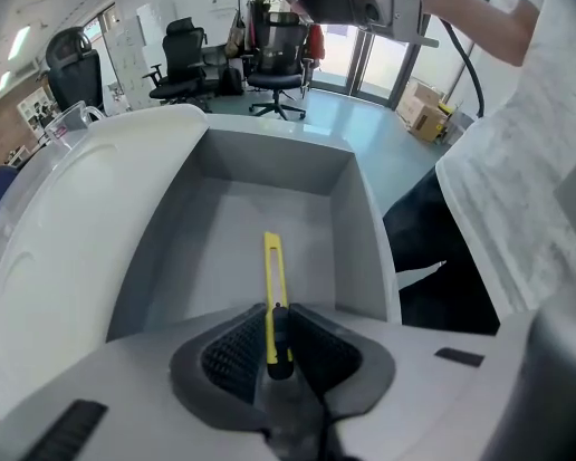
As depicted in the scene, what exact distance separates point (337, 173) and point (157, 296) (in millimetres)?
170

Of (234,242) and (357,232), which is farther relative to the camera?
(234,242)

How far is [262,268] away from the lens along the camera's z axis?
4.79 inches

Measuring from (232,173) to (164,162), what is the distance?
68 mm

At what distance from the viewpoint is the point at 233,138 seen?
11.7 centimetres

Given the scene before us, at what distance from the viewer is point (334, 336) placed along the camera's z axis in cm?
6.4

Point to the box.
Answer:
[365, 251]

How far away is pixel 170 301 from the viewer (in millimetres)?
96

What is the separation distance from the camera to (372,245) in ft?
0.30

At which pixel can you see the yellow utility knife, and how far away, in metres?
(274,268), 0.117 metres

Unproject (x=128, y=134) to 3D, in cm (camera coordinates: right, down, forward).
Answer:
(-12.5, -7.6, 8.8)

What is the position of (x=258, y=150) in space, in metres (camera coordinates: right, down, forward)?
(-0.023, -0.065, 0.125)

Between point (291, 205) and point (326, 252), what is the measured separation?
5.2 centimetres

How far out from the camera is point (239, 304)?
0.11 m

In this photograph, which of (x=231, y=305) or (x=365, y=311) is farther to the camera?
(x=231, y=305)

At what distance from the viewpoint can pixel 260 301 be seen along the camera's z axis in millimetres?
111

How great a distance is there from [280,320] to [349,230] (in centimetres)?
7.8

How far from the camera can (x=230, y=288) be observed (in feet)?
0.37
